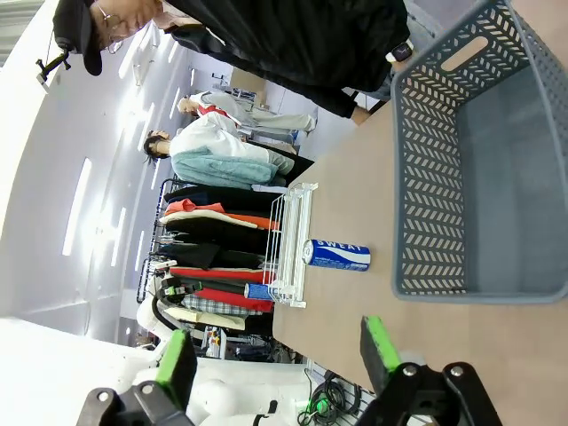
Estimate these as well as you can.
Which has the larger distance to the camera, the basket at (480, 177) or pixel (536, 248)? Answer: The basket at (480, 177).
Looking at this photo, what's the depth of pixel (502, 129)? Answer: 40.2 centimeters.
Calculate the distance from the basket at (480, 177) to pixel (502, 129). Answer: 9.0 centimeters.
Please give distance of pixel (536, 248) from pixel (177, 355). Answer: 41.4 centimeters.
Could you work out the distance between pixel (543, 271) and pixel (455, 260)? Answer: 14.5 centimeters.
